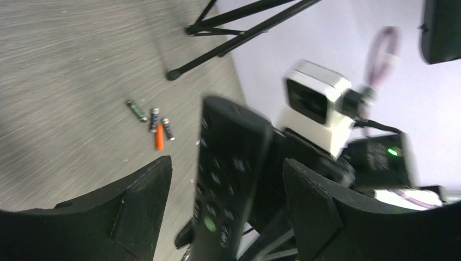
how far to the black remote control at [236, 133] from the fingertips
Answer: 0.045 meters
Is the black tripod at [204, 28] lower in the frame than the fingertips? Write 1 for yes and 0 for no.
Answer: 0
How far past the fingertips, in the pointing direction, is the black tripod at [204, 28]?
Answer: 0.385 meters
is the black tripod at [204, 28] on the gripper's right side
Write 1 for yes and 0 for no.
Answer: 0
